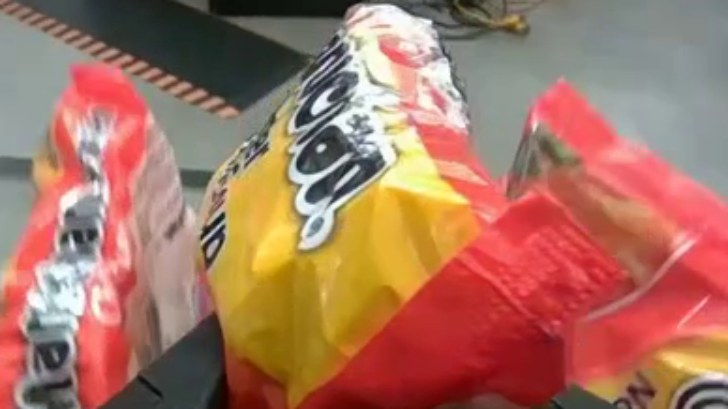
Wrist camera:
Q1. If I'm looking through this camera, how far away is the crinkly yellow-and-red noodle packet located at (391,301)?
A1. 6.9 cm.

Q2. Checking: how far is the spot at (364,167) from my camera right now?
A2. 8.0 cm.

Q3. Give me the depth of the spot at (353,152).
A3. 8.4 cm.

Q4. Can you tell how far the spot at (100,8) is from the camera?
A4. 219.5 cm.

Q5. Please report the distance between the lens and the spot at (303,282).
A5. 7.5 cm.

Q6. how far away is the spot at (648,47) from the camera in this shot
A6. 250.0 cm.

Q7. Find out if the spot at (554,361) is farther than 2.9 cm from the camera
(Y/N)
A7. Y.

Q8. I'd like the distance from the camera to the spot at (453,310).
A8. 6.6 cm.

